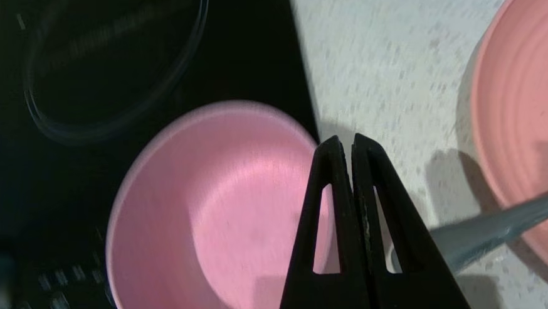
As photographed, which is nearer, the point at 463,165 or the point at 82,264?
the point at 463,165

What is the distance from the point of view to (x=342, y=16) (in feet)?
0.86

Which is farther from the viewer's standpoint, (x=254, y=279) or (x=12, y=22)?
(x=12, y=22)

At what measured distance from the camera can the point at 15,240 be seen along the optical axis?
0.32m

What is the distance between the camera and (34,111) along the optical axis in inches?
14.23

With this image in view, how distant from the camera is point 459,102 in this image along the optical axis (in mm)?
209

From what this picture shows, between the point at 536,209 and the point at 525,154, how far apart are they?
0.119ft

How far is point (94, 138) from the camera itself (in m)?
0.32

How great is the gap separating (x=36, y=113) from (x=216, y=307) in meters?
0.25

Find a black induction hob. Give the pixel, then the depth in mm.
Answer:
(115,34), 350 mm

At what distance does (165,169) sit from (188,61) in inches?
4.54

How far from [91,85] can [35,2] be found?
0.16 metres

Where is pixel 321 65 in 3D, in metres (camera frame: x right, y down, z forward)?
(0.030, -0.055, 0.255)

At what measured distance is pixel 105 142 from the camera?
12.18 inches

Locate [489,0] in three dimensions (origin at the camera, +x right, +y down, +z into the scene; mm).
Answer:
(121, -87, 222)

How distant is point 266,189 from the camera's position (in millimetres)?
225

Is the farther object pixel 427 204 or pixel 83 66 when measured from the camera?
pixel 83 66

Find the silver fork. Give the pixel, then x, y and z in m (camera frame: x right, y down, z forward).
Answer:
(534,213), at (0.106, 0.024, 0.155)

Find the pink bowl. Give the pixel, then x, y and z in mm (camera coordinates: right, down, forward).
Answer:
[202,228], at (-41, 43, 234)

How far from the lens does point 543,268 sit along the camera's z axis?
162 mm
